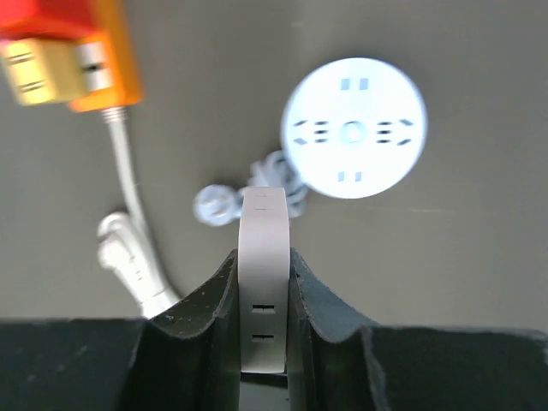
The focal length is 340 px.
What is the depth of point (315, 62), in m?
0.259
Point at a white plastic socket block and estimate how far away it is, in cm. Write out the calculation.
Pixel: (354, 117)
Endpoints: (281, 128), (425, 128)
Span in pixels = 425 − 281 = 144 px
Physical span ≈ 10.3 cm
Depth = focal length × physical span / span in pixels = 340 × 10.3 / 144 = 24.3 cm
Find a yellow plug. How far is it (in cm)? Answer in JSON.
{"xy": [43, 68], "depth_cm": 22.5}
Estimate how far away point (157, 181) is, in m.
0.321
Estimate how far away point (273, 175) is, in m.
0.254
